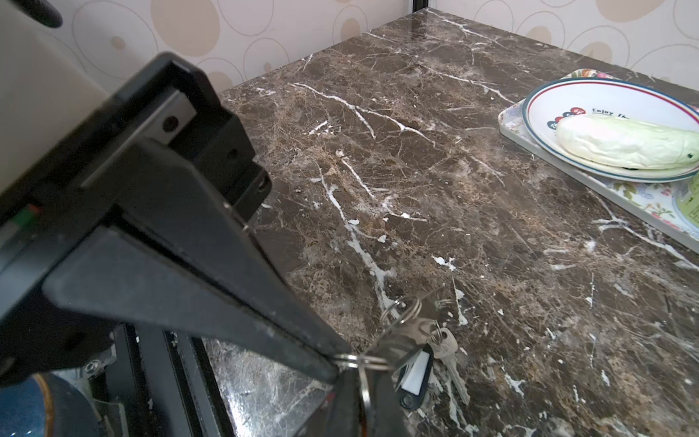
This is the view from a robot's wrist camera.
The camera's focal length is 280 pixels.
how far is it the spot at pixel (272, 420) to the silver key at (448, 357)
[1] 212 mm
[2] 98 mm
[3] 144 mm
3
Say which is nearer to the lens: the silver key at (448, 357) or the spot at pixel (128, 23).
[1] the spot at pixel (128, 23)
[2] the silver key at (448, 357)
2
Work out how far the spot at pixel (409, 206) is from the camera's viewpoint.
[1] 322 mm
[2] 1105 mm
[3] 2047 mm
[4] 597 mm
1
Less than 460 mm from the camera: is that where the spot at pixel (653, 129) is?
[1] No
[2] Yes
2
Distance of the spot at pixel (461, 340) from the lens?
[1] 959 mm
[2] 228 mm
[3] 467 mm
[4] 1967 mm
2
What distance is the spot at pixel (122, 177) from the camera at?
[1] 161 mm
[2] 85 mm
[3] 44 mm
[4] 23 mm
2
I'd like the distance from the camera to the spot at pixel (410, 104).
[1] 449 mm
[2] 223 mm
1
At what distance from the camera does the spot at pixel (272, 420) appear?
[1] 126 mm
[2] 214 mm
2
